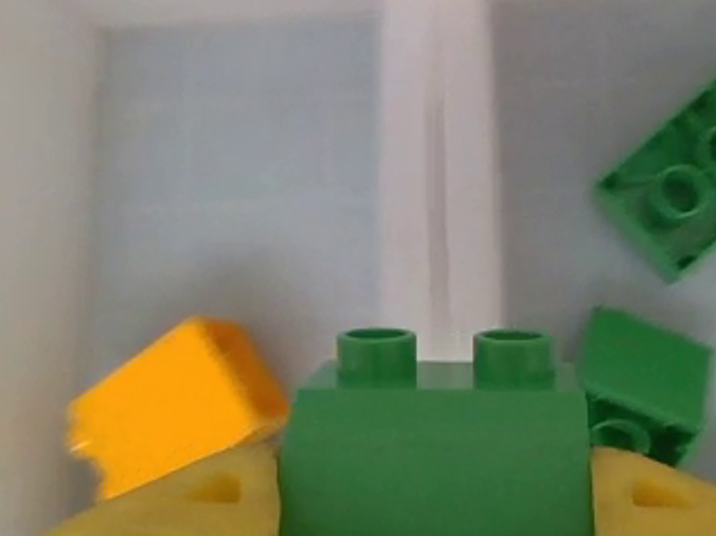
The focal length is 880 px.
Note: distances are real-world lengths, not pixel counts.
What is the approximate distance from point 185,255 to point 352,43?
77 mm

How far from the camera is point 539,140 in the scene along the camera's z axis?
0.780 feet

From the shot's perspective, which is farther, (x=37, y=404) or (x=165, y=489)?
(x=37, y=404)

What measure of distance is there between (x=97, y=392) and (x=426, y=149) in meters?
0.108

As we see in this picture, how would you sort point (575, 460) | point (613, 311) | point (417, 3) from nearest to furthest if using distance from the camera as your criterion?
1. point (575, 460)
2. point (417, 3)
3. point (613, 311)

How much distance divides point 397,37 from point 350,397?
0.111 metres

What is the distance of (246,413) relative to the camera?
217mm

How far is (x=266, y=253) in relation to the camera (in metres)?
0.253

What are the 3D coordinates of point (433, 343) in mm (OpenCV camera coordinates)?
(14, 14, 163)

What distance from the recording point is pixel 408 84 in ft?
0.560

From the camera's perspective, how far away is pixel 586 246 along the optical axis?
0.233 meters

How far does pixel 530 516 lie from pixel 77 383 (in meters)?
0.205

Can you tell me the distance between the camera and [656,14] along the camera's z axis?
0.230 metres

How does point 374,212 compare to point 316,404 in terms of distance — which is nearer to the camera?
point 316,404

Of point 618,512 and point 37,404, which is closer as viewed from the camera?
point 618,512

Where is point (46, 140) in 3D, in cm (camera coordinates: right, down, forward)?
(-8.2, -3.4, 24.1)

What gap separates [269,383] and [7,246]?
73 mm

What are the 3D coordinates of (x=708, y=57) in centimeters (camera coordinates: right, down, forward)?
(9.6, -5.7, 22.8)

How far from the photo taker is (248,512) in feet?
0.257

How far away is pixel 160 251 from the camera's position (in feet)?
0.851

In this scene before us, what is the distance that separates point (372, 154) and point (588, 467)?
184 millimetres

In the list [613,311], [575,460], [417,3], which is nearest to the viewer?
[575,460]

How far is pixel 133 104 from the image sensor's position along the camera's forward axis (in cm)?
26.6
